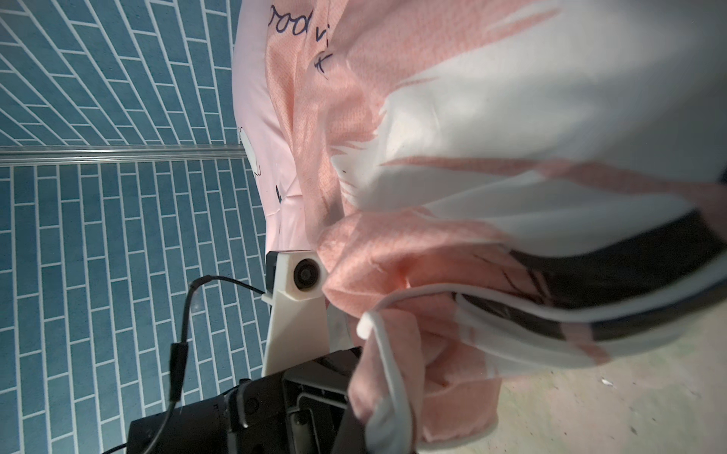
**please estimate depth for the surface at (552, 428)**
17.7 cm

**Seen from the camera, which is farther off, the surface at (488, 137) or the surface at (239, 335)?**
the surface at (239, 335)

**What's the z-distance of the surface at (278, 201) from the camera?**
44.5 cm

**Say how far the surface at (488, 137) is from the surface at (552, 428).**
20.5 cm

**In terms of depth, which comes first from the camera: the surface at (504, 30) or the surface at (410, 40)?**
the surface at (504, 30)

**Please compute the straight-line distance between the surface at (504, 30) and the surface at (278, 201).**
41.9 cm

**Given 35 cm, is the surface at (116, 207) nearer the camera than that? Answer yes or no.**
no

